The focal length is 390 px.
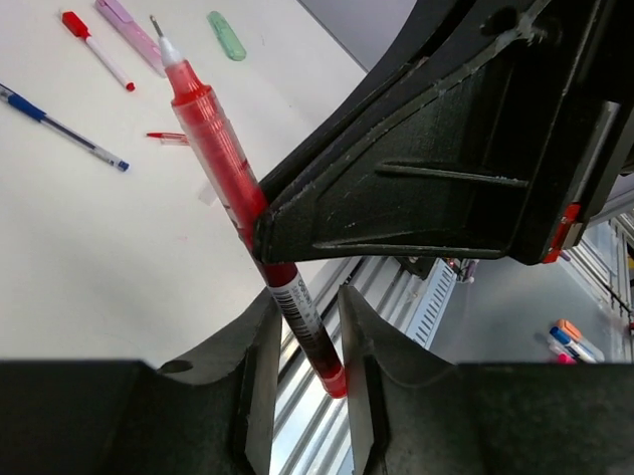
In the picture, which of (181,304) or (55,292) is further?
(181,304)

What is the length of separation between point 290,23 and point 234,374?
73.1cm

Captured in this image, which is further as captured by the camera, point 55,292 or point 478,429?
point 55,292

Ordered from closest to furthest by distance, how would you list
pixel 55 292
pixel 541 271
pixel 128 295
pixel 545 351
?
pixel 55 292 → pixel 128 295 → pixel 545 351 → pixel 541 271

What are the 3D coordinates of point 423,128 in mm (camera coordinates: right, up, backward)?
(29, 29, -105)

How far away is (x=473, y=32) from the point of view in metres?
0.10

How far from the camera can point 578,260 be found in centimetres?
86.0

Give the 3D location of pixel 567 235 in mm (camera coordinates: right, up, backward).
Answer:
(77, 1, -119)

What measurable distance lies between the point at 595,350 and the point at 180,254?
2.394ft

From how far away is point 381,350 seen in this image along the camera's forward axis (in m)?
0.08

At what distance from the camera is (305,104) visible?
597mm

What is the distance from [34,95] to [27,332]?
232mm

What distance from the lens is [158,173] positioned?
1.343ft

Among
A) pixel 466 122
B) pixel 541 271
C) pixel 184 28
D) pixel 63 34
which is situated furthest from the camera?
pixel 541 271

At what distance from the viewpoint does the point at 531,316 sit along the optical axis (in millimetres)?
658

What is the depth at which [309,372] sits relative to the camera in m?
0.40

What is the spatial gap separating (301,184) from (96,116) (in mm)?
394

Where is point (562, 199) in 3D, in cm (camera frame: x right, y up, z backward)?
(7.1, 1.1, -11.2)

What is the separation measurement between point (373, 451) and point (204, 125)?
7.3 cm

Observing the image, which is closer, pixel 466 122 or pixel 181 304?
pixel 466 122

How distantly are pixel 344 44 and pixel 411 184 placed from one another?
819 mm

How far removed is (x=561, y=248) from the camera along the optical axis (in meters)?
0.12

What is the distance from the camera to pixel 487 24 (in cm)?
10.0
